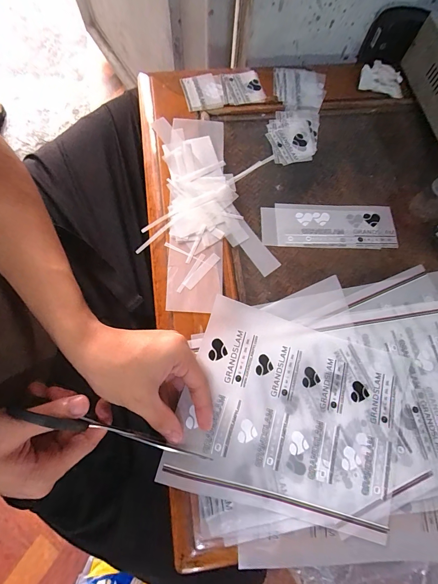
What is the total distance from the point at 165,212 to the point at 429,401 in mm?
385

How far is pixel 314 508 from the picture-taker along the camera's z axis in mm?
302

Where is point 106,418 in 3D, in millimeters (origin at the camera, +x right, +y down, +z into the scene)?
(-111, 125, 298)

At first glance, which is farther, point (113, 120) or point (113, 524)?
point (113, 120)

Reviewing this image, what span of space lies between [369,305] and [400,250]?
0.419 feet

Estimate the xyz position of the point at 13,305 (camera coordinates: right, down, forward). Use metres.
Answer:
(-0.211, 0.013, 0.310)

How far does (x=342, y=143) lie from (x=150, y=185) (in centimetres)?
30.2

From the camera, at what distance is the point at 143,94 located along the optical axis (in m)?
0.47

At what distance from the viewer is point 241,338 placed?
329 mm

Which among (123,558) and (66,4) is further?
(66,4)

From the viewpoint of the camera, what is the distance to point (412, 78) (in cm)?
44.0

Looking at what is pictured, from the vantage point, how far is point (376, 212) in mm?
404

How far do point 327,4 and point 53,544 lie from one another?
122.4 cm

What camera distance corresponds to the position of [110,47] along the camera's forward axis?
3.585ft

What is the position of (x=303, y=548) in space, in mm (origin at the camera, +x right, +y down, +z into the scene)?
(82, 247, 292)

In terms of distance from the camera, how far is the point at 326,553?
0.957ft

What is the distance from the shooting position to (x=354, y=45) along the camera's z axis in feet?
1.56

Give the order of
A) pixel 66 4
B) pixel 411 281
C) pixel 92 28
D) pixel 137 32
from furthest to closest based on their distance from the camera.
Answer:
1. pixel 66 4
2. pixel 92 28
3. pixel 137 32
4. pixel 411 281

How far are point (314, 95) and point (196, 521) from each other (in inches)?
22.51

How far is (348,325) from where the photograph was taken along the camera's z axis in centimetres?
36.2

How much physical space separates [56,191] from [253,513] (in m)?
0.46

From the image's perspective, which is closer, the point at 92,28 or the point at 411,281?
the point at 411,281

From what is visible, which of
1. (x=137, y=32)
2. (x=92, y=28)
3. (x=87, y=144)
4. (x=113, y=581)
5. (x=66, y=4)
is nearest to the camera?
(x=87, y=144)
